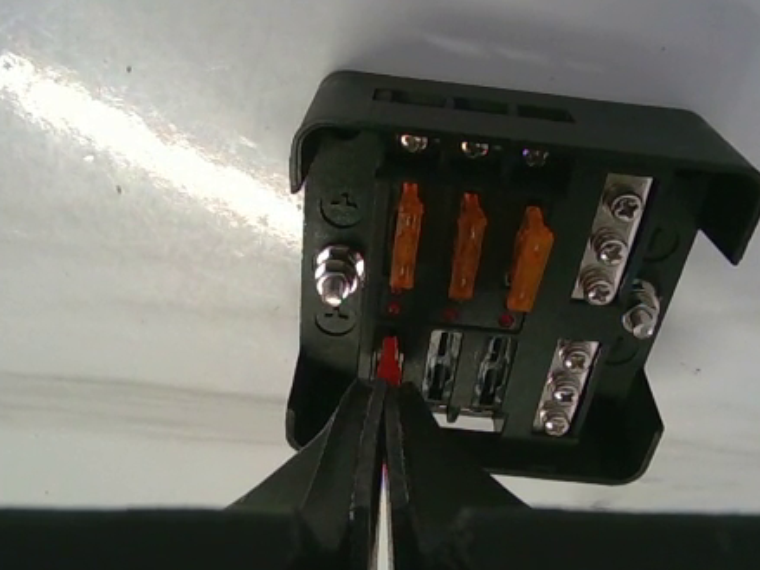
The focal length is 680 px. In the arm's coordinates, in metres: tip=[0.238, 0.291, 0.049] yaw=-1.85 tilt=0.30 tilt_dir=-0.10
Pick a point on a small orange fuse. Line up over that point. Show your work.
Small orange fuse: at (535, 238)
Where the gripper would land: (377, 347)
Error right in the picture: about 0.033 m
Error up in the picture: about 0.034 m
Picture right, in the arm's axes = (cos(yaw), sin(yaw)) = (cos(-1.85), sin(-1.85)) = (-0.276, -0.961)
Picture up, in the arm's axes = (-sin(yaw), cos(yaw)) = (0.961, -0.276)
Move = error right * picture right + error up * picture up = 0.033 * (-0.276, -0.961) + 0.034 * (0.961, -0.276) = (0.024, -0.041) m
Target = tip + move = (0.238, 0.291) + (0.024, -0.041) = (0.262, 0.250) m
Distance to move = sqrt(0.024^2 + (-0.041)^2) = 0.048 m
Lined up already (within 0.02 m)? 0.048 >= 0.02, so no
